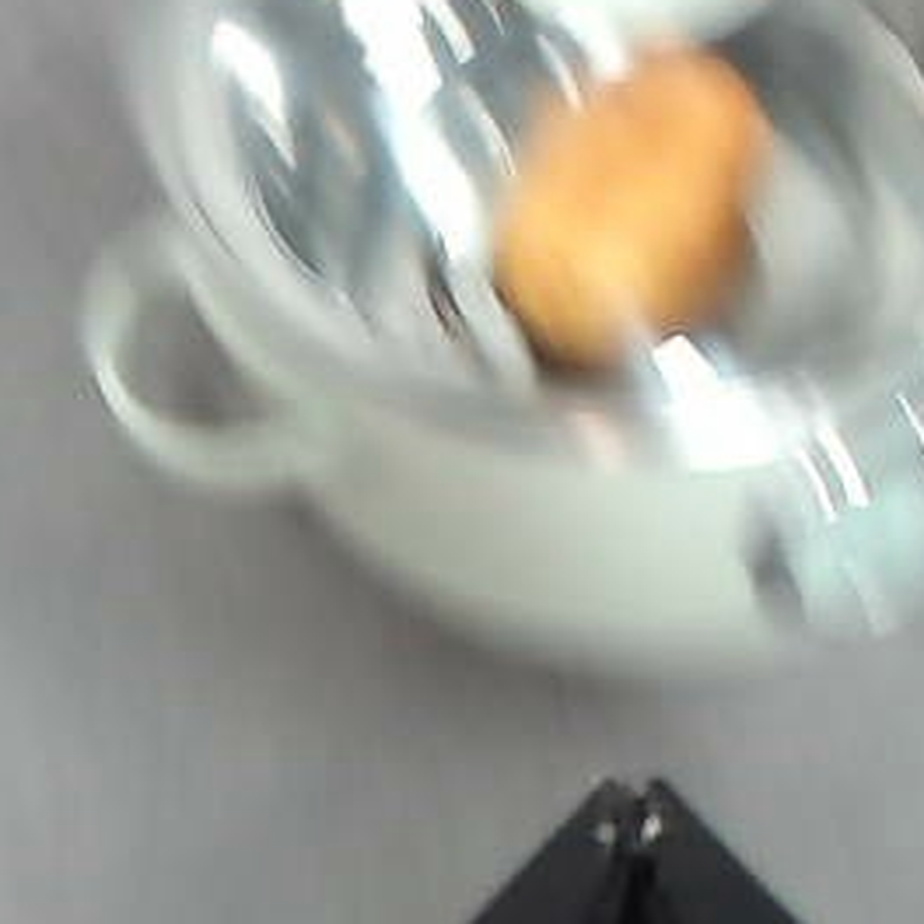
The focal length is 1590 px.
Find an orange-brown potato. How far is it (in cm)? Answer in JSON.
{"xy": [624, 239], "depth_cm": 40.8}
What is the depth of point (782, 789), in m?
0.447
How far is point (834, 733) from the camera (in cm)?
45.2
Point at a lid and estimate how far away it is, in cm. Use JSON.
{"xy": [593, 145], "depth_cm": 41.0}
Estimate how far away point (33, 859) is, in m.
0.450
